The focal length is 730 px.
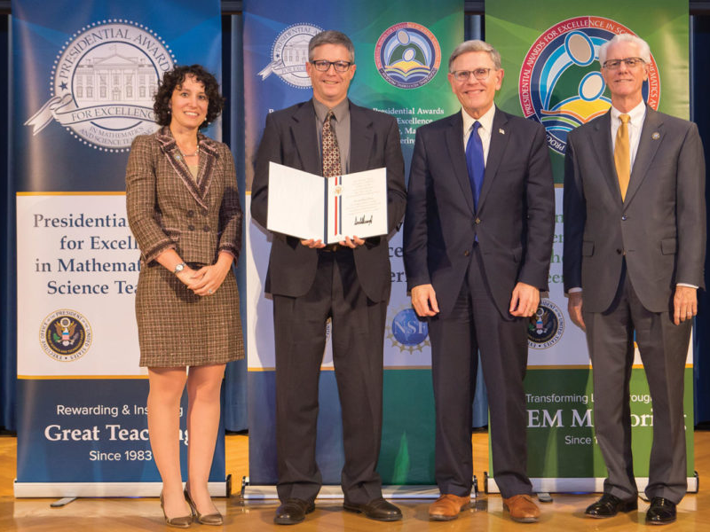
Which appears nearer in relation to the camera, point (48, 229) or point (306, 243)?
point (306, 243)

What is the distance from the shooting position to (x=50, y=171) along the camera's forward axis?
349cm

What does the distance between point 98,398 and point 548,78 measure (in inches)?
105

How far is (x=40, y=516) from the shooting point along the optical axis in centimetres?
323

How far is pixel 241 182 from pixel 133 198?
187 centimetres

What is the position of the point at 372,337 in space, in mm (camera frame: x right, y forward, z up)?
(73, 3060, -301)

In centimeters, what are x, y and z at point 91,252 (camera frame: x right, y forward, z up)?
(-126, 350, 7)

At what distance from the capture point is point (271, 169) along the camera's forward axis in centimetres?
285

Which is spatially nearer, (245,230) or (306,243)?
(306,243)

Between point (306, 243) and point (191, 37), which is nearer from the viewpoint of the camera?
point (306, 243)

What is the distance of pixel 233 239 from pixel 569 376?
1.74 m

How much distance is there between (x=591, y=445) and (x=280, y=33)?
8.18 ft

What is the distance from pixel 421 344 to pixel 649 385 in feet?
3.46

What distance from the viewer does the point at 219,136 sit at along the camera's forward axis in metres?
3.52

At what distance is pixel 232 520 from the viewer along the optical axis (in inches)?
122

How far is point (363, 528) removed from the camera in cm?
294

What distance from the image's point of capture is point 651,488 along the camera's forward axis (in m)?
3.02

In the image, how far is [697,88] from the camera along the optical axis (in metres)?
4.96

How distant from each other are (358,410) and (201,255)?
0.92 meters

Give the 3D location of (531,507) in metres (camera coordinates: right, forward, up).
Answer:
(0.73, 2.99, -1.00)

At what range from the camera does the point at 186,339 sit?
298 centimetres
